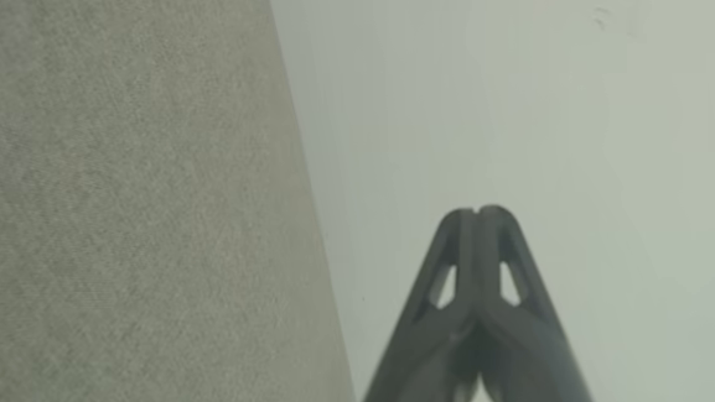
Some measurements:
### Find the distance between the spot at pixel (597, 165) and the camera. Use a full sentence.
Seen from the camera, the spot at pixel (597, 165) lies at a depth of 24.4in.

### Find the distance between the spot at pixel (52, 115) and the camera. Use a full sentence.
Seen from the camera, the spot at pixel (52, 115) lies at a depth of 8.1in.

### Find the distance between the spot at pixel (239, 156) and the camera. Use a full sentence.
Seen from the camera, the spot at pixel (239, 156) lies at a depth of 12.6in.

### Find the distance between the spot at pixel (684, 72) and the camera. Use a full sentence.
Seen from the camera, the spot at pixel (684, 72) lies at a depth of 21.4in.

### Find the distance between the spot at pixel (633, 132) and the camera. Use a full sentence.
Seen from the camera, the spot at pixel (633, 132) lies at a depth of 23.2in.

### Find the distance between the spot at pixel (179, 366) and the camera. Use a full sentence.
Seen from the camera, the spot at pixel (179, 366) lies at a depth of 10.6in.

